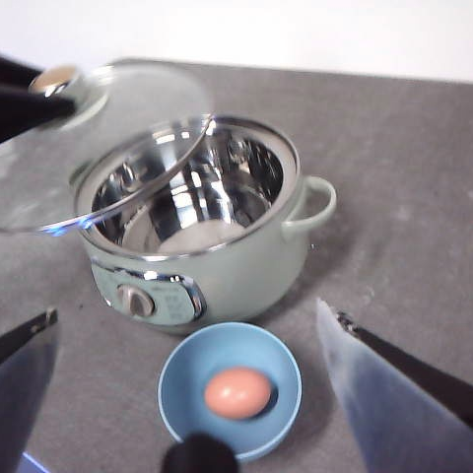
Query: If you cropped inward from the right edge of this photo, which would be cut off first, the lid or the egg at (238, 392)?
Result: The egg
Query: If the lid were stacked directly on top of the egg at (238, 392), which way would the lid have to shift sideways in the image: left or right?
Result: Right
